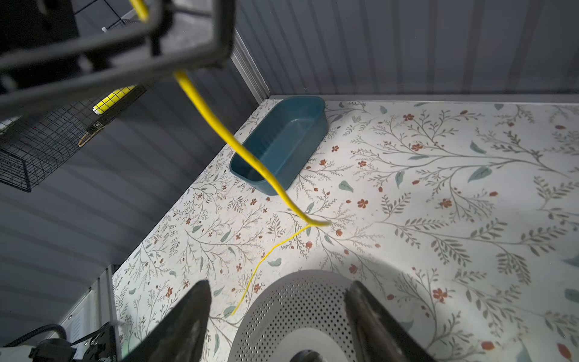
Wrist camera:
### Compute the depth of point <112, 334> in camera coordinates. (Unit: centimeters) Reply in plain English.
The camera is separated from point <112, 334> by 43.2 cm.

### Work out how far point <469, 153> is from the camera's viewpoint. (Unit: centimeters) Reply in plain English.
Point <469, 153> has a depth from the camera of 30.1 cm.

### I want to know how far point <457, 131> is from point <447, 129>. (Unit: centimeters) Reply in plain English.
A straight line from point <457, 131> to point <447, 129> would be 1.4 cm long.

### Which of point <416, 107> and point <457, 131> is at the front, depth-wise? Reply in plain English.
The nearer to the camera, of point <416, 107> and point <457, 131>, is point <457, 131>.

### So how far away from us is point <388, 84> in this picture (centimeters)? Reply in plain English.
In camera coordinates, point <388, 84> has a depth of 46.9 cm.

